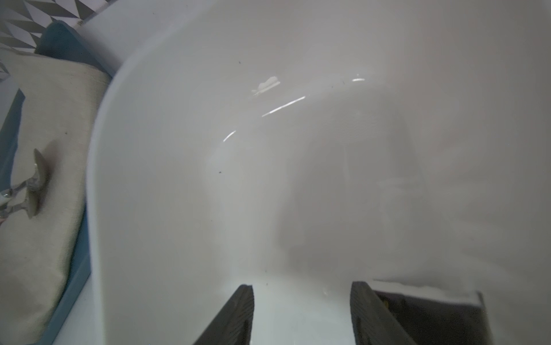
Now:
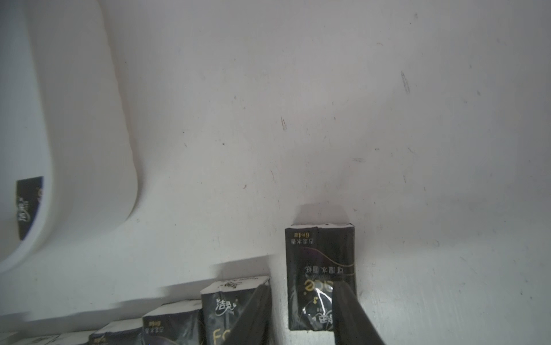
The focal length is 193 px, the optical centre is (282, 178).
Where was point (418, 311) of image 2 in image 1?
out of view
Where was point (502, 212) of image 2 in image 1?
out of view
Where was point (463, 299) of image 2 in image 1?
out of view
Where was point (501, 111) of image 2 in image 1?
out of view
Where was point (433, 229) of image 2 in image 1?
out of view
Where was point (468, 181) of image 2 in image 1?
out of view
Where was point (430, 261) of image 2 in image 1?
out of view
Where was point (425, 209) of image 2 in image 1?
out of view
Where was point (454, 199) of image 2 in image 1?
out of view
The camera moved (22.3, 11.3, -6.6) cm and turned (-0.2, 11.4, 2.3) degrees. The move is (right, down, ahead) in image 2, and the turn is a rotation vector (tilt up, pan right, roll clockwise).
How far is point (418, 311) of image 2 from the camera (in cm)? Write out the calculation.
Match in image 1: out of view, so can't triangulate
Depth ≈ 13.6 cm
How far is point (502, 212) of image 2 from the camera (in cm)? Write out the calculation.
Match in image 1: out of view, so can't triangulate
Depth ≈ 13.3 cm
